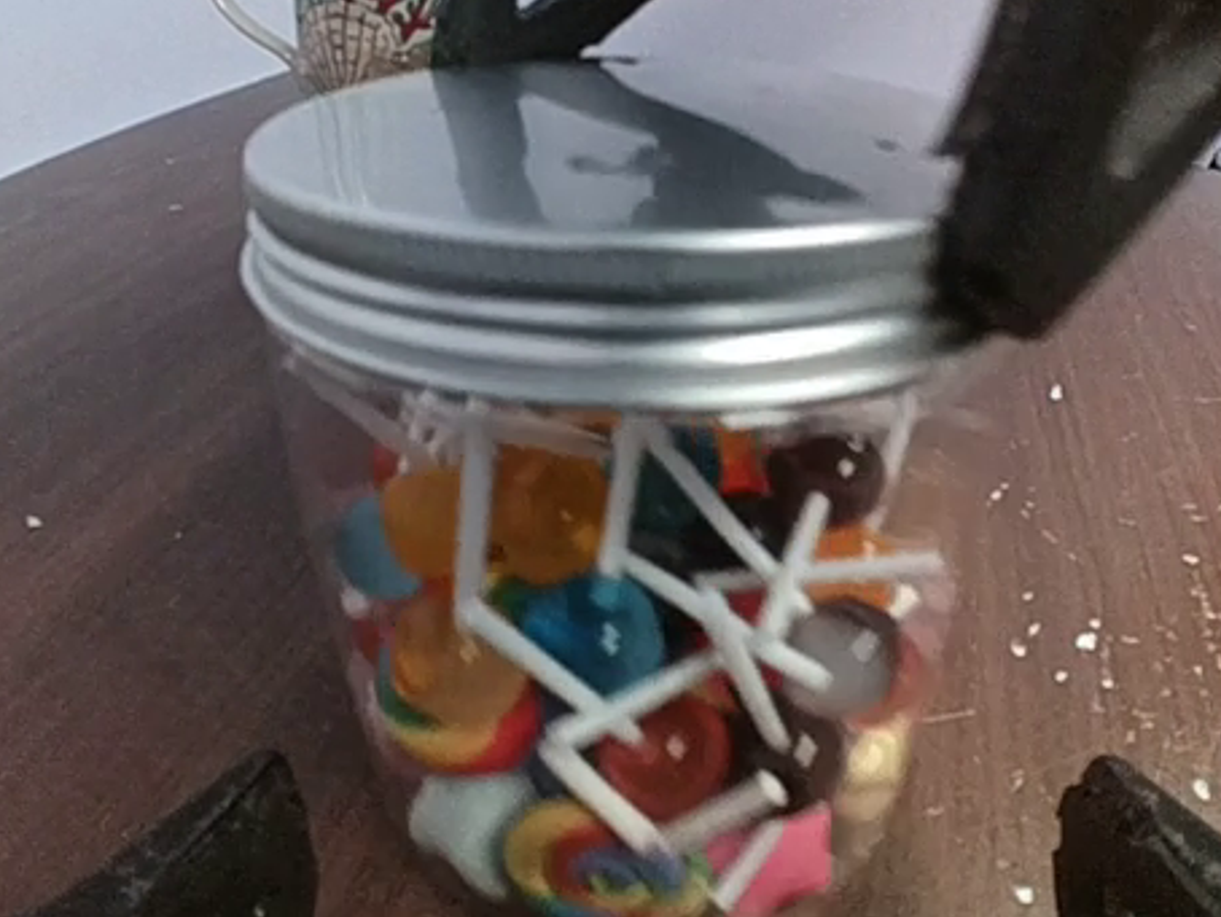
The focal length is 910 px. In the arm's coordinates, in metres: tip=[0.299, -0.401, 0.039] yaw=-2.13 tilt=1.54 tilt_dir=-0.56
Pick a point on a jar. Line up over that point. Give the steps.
Jar: pixel (609, 345)
Where the gripper would land: (685, 822)
Error right in the picture ≈ -0.008 m
Error up in the picture ≈ 0.000 m
Picture right, in the arm's axes = (cos(yaw), sin(yaw)) = (cos(-2.13), sin(-2.13)) = (-0.531, -0.848)
Picture up, in the arm's axes = (-sin(yaw), cos(yaw)) = (0.848, -0.531)
Move = error right × picture right + error up × picture up = -0.008 × (-0.531, -0.848) + 0.000 × (0.848, -0.531) = (0.004, 0.007) m
Target = tip + move = (0.299, -0.401) + (0.004, 0.007) = (0.303, -0.394) m
Length of the move = √(0.004² + 0.007²) = 0.008 m
Lined up before the move (within 0.02 m)? 0.008 < 0.02, so yes
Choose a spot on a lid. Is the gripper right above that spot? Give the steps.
Lid: pixel (579, 232)
Where the gripper would land: (685, 822)
Error right in the picture ≈ -0.009 m
Error up in the picture ≈ 0.000 m
Picture right, in the arm's axes = (cos(yaw), sin(yaw)) = (cos(-2.13), sin(-2.13)) = (-0.531, -0.848)
Picture up, in the arm's axes = (-sin(yaw), cos(yaw)) = (0.848, -0.531)
Move = error right × picture right + error up × picture up = -0.009 × (-0.531, -0.848) + 0.000 × (0.848, -0.531) = (0.005, 0.008) m
Target = tip + move = (0.299, -0.401) + (0.005, 0.008) = (0.304, -0.393) m
Length of the move = √(0.005² + 0.008²) = 0.009 m
Lined up (within 0.02 m)? 0.009 < 0.02, so yes
